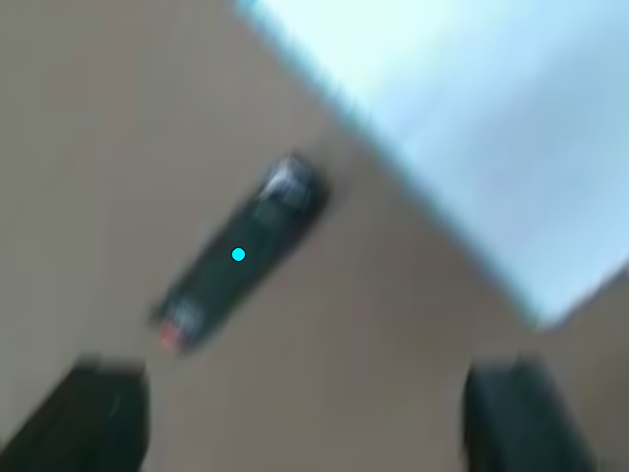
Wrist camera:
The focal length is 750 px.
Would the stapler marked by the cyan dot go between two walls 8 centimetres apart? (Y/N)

Y

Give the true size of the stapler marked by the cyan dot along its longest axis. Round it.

Roughly 13 centimetres.

